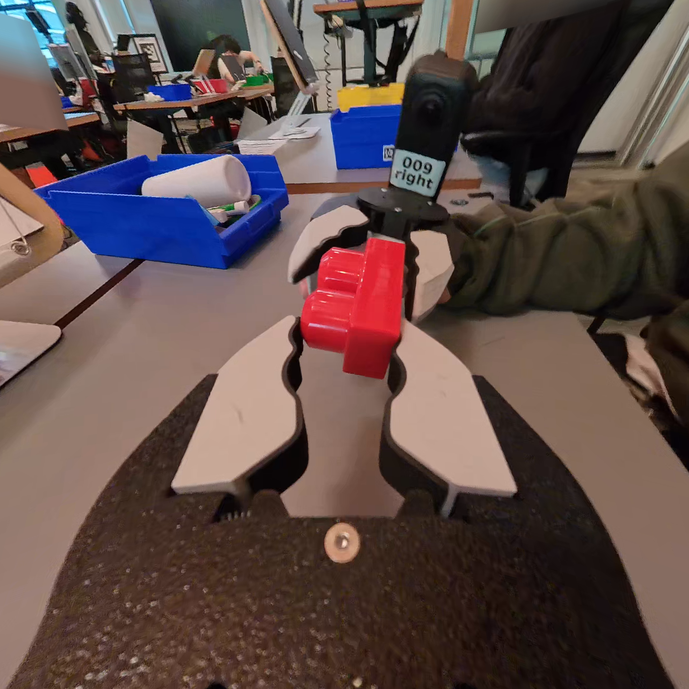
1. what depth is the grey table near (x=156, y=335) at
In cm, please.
roughly 32.7 cm
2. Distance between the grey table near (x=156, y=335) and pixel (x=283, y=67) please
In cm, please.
roughly 445.1 cm
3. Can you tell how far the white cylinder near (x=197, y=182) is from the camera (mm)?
roughly 466 mm
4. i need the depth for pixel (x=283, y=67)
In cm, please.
roughly 336.4 cm
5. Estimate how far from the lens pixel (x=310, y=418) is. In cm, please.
roughly 23.8 cm
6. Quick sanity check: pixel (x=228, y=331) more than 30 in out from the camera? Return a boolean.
false
